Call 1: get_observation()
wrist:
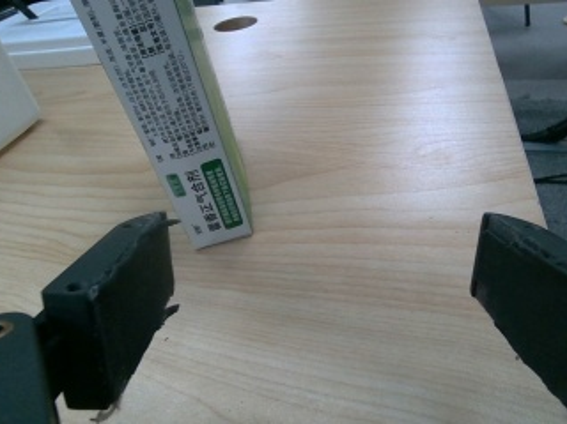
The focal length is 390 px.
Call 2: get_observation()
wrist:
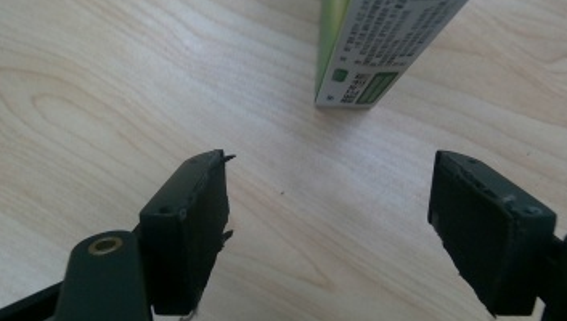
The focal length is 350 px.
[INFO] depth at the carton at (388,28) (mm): 90
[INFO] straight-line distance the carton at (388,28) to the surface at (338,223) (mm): 90
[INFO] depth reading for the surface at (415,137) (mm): 161
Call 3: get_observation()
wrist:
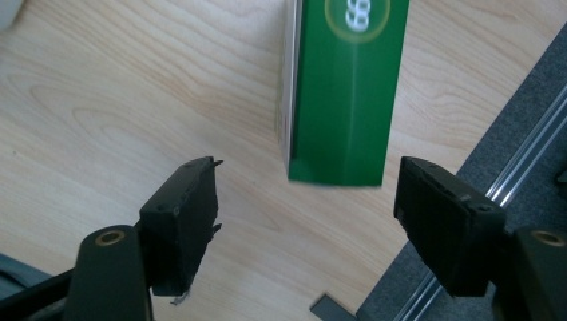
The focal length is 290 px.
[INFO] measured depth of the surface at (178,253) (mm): 70
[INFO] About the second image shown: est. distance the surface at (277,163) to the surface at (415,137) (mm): 66
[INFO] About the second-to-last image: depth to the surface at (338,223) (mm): 154
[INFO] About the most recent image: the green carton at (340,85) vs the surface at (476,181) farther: surface at (476,181)
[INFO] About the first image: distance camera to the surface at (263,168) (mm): 215
